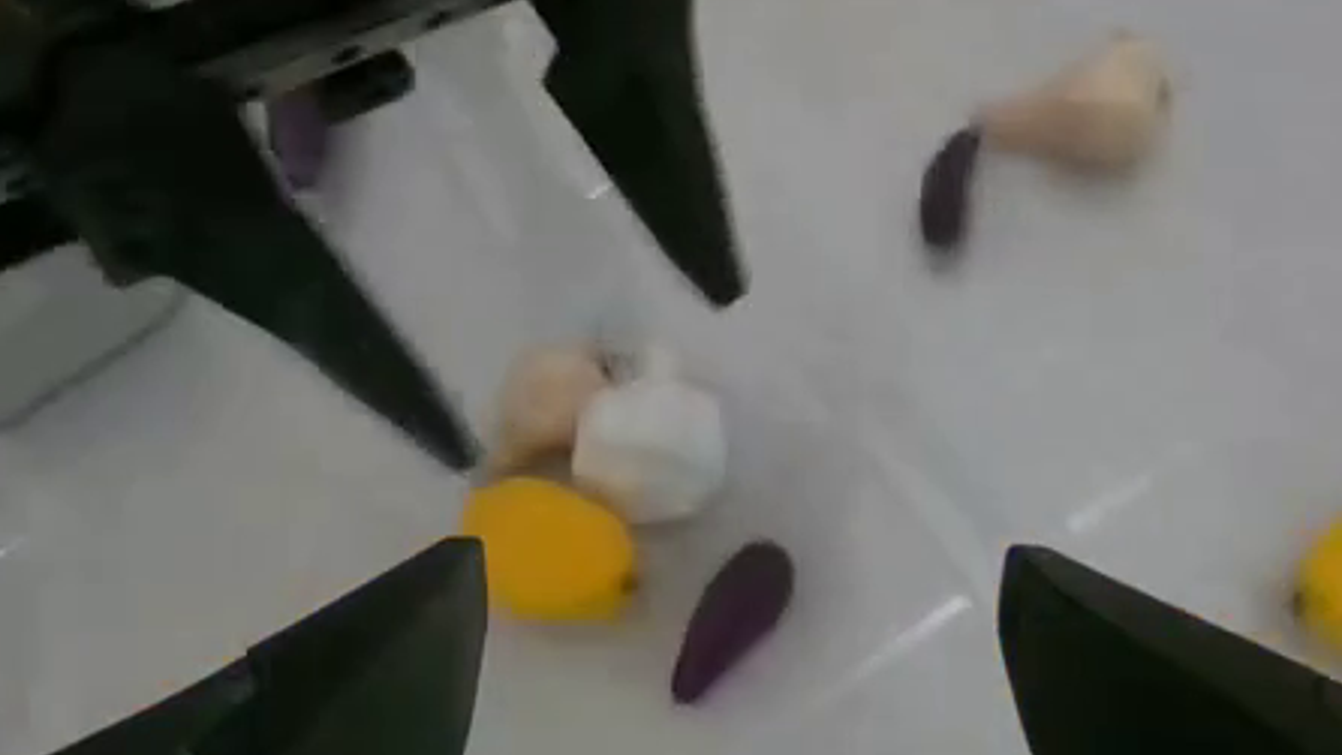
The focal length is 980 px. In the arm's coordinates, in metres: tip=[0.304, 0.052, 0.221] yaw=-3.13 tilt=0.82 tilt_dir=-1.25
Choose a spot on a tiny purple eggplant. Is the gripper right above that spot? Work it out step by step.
Tiny purple eggplant: pixel (729, 612)
Going straight down, the gripper lands at: (916, 744)
Error right in the picture ≈ -0.055 m
Error up in the picture ≈ 0.041 m
Picture right, in the arm's axes = (cos(yaw), sin(yaw)) = (cos(-3.13), sin(-3.13)) = (-1.000, -0.012)
Picture up, in the arm's axes = (-sin(yaw), cos(yaw)) = (0.012, -1.000)
Move = error right · picture right + error up · picture up = -0.055 · (-1.000, -0.012) + 0.041 · (0.012, -1.000) = (0.055, -0.040) m
Target = tip + move = (0.304, 0.052) + (0.055, -0.040) = (0.359, 0.012) m
Length of the move = √(0.055² + (-0.040)²) = 0.068 m
Lined up (within 0.02 m)? 0.068 ≥ 0.02, so no
